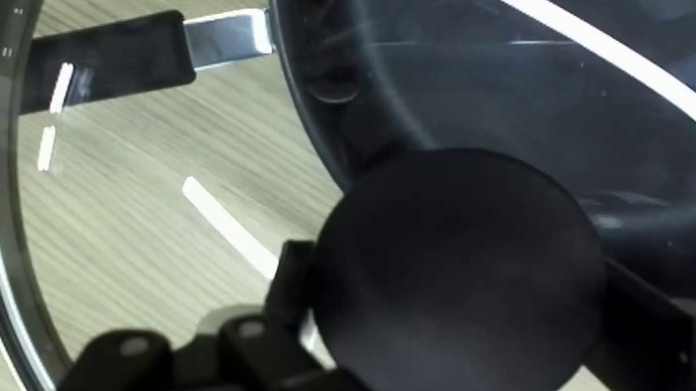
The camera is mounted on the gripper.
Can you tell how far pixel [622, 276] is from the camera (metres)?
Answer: Around 0.147 metres.
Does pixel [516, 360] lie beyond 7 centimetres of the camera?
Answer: Yes.
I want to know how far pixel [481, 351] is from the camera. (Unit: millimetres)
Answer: Around 141 millimetres.
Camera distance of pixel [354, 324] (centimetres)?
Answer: Around 14.2 centimetres.
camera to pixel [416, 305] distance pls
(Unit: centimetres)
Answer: Around 14.0 centimetres.
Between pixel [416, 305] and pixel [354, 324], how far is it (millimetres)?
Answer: Around 12 millimetres.
